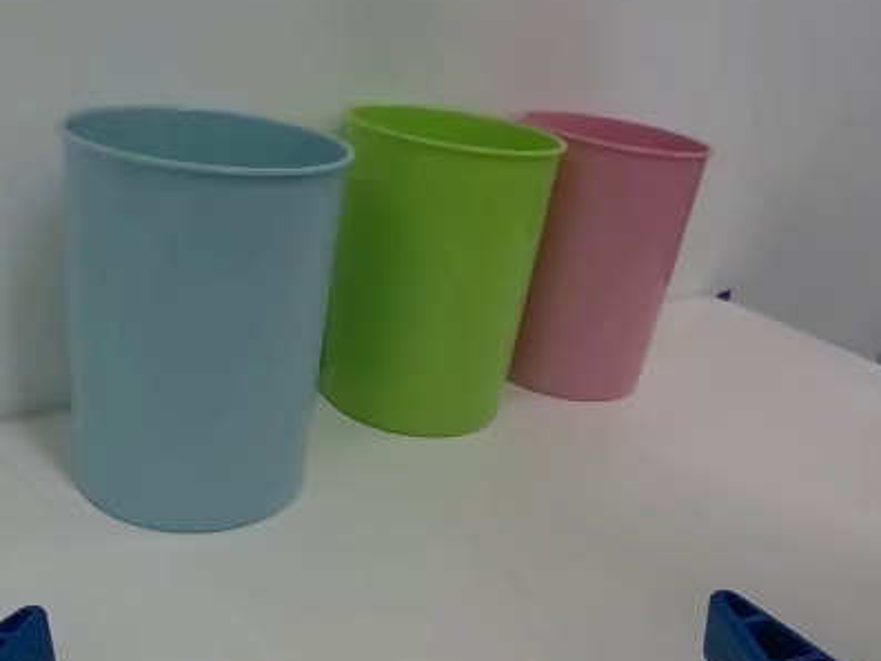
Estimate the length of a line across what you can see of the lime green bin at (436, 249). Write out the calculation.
Physical size ≈ 26.4 cm
Edges: (404, 430), (457, 113)
Apparent size = √((457 - 404)² + (430 - 113)²) = 321 px
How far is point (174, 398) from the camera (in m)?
0.48
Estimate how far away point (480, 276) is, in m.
0.62
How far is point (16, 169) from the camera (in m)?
0.54
